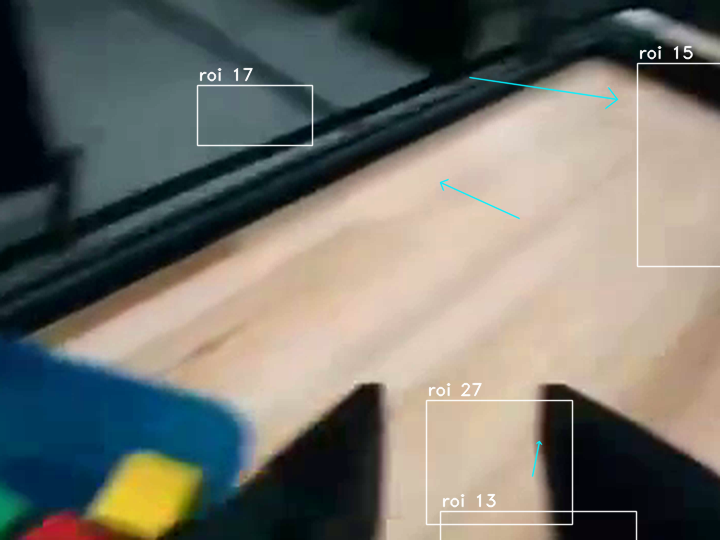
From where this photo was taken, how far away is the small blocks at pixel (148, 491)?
23.2 cm
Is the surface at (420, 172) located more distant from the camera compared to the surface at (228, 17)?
no
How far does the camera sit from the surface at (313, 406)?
33.3 cm
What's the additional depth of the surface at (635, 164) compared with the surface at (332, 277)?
14.1 cm
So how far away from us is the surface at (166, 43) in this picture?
247.4 cm
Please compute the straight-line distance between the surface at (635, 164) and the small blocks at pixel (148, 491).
46.8 cm
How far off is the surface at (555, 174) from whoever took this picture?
51.9 cm
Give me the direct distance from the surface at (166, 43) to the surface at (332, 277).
232.4 cm
